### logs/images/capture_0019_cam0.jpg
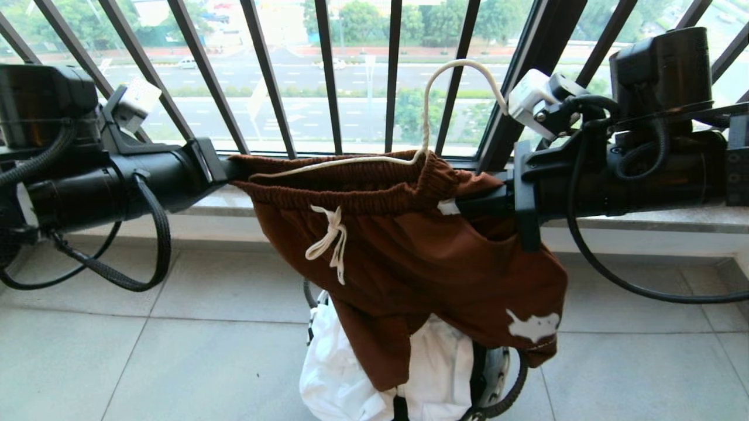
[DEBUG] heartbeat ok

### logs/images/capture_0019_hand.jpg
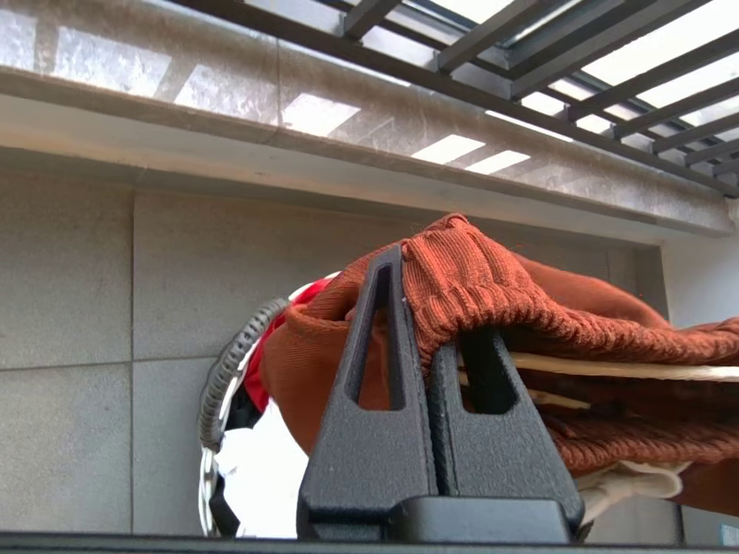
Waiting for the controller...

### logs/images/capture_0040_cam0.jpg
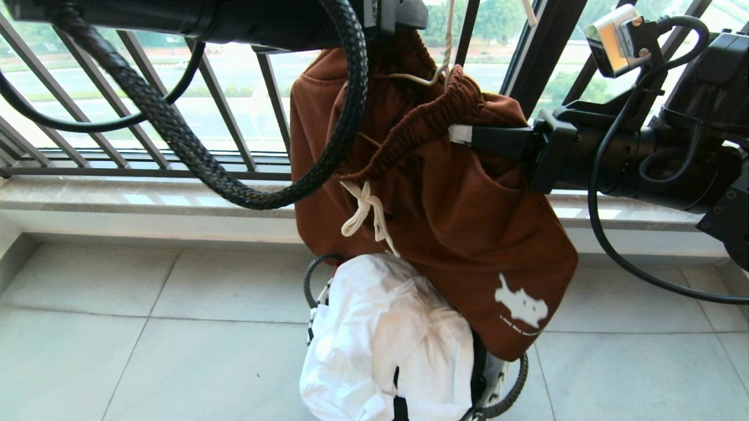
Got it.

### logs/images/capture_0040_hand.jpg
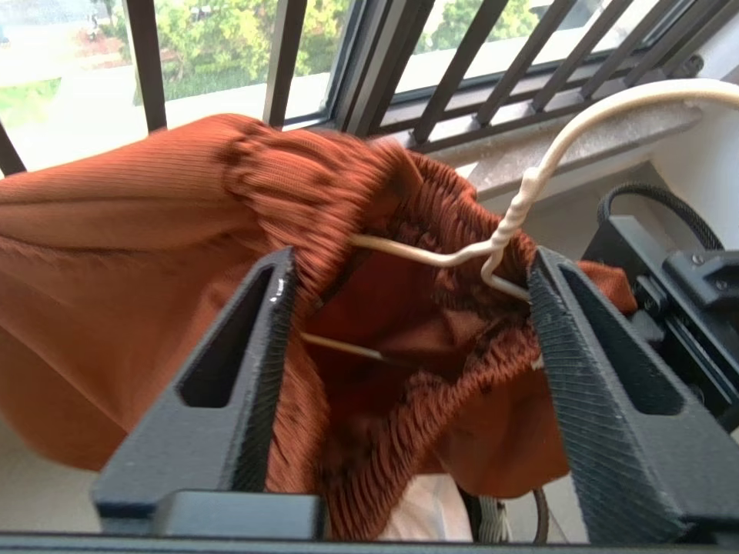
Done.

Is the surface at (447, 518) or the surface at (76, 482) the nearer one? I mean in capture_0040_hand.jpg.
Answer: surface at (447, 518)
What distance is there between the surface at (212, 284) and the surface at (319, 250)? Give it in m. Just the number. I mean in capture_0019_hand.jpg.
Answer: 0.203
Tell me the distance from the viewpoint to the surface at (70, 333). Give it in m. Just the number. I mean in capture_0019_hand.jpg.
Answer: 0.662
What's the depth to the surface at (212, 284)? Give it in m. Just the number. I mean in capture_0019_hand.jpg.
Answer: 0.779
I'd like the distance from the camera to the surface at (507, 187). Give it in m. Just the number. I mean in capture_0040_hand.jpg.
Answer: 0.909
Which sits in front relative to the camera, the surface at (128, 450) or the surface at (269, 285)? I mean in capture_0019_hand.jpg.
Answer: surface at (128, 450)
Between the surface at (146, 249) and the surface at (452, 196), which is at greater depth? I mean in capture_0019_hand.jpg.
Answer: surface at (452, 196)
